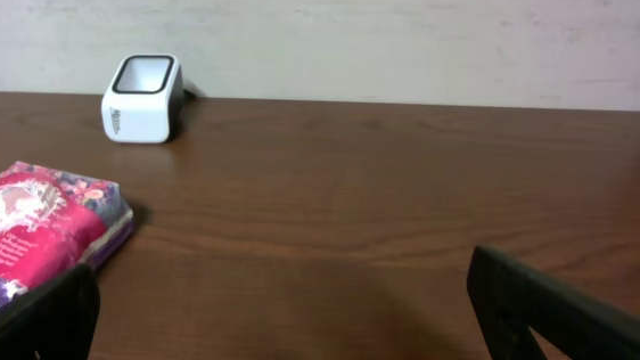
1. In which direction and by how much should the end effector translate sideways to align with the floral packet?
Should be 172 millimetres left.
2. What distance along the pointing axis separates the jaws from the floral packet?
The floral packet: 156 millimetres.
